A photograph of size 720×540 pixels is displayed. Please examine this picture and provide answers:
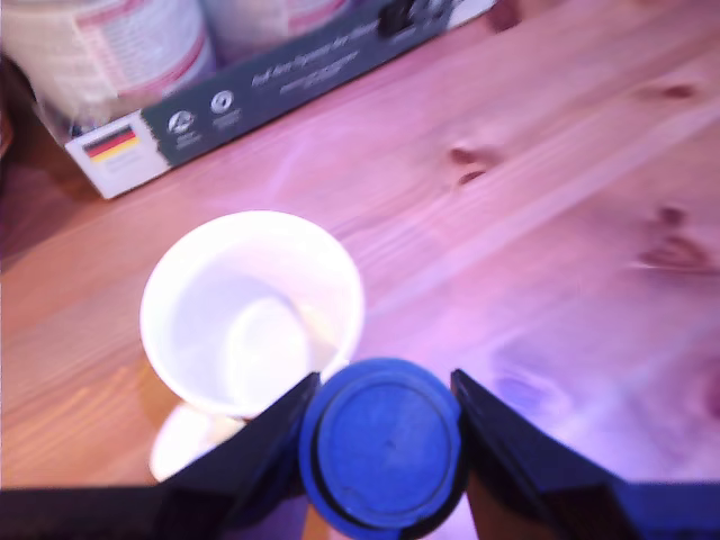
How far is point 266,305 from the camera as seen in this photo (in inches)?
10.53

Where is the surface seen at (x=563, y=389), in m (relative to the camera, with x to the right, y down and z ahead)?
(0.103, 0.060, 0.260)

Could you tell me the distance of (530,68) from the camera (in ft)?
1.179

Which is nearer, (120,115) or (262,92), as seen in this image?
(120,115)

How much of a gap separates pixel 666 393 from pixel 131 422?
266 mm

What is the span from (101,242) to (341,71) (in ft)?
0.597

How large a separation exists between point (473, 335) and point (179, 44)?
21.2 cm

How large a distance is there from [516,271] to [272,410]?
21.2 centimetres

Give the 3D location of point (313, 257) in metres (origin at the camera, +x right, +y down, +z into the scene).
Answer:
(-0.019, -0.006, 0.217)

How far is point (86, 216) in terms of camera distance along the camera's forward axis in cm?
29.9

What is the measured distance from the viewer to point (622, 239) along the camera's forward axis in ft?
0.983

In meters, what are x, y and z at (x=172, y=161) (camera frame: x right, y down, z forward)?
(-0.111, -0.065, 0.306)

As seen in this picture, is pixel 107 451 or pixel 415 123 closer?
pixel 107 451

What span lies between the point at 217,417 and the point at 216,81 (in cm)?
18.5

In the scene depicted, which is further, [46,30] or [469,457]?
[46,30]

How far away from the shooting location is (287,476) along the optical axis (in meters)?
0.099

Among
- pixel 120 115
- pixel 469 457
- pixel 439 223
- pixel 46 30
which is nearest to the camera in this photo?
pixel 469 457

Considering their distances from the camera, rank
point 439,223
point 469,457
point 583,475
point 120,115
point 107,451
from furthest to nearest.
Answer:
point 439,223 → point 120,115 → point 107,451 → point 469,457 → point 583,475

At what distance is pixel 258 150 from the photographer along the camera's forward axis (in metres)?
0.323

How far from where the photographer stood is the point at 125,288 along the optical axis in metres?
0.280

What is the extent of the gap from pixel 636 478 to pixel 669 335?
3.12 inches

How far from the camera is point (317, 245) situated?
0.209 m

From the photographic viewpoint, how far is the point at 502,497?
3.53 inches
